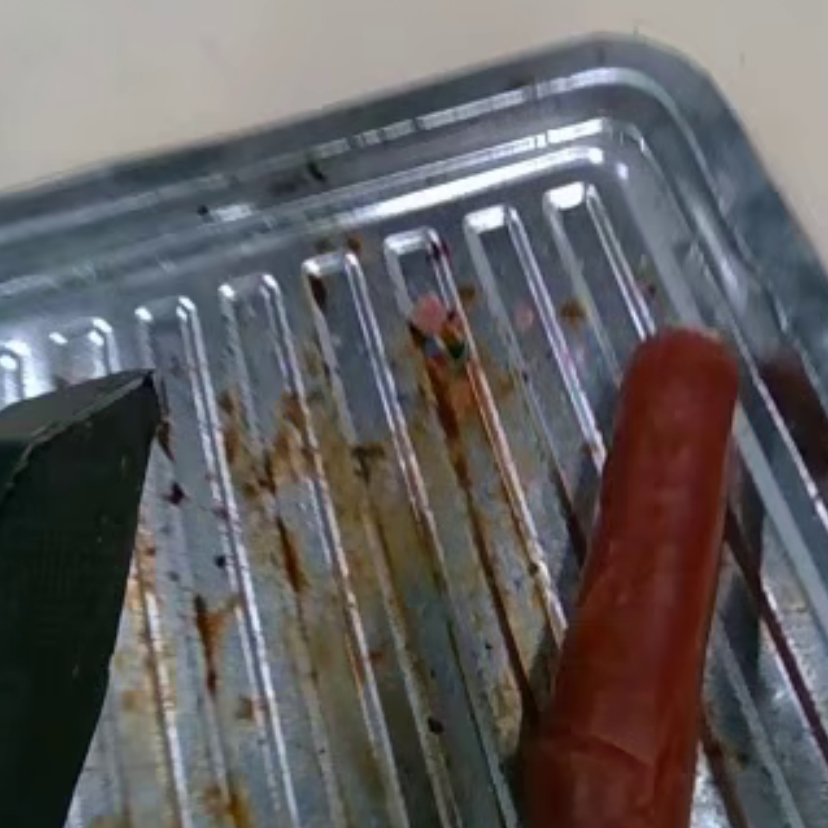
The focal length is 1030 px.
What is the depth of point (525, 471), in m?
0.15
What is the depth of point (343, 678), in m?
0.14
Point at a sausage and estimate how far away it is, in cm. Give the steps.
Position in the image: (629, 603)
Edge pixels: (566, 628), (708, 643)
Size in pixels = sqrt((708 - 566)^2 + (643 - 628)^2) = 143 px
True size ≈ 1.7 cm
Distance = focal length * true size / size in pixels = 1030 * 1.7 / 143 = 12.2 cm
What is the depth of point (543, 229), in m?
0.17
